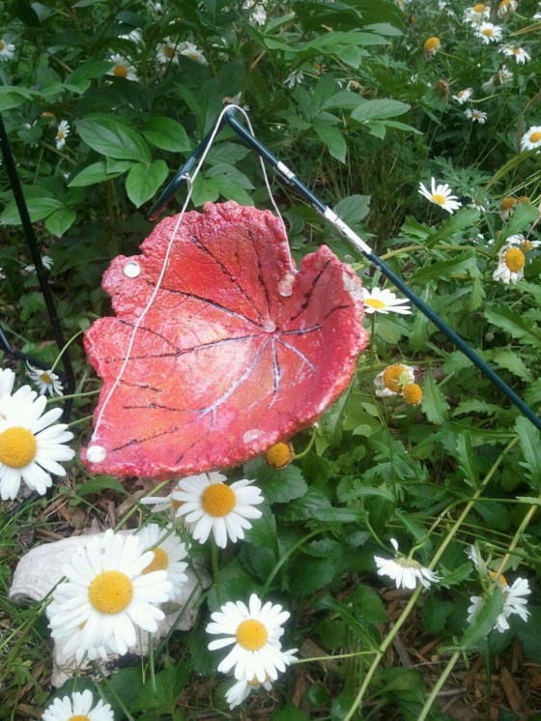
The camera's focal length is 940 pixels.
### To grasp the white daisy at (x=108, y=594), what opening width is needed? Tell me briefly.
I'd put it at 2.4 inches.

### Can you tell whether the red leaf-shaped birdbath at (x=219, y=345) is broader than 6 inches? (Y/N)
Y

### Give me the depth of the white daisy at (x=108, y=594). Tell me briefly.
Depth: 20.7 inches.

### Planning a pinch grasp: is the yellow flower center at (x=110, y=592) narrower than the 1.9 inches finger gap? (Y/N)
Y

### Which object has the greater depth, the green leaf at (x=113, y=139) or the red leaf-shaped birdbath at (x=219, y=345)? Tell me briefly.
The green leaf is deeper.

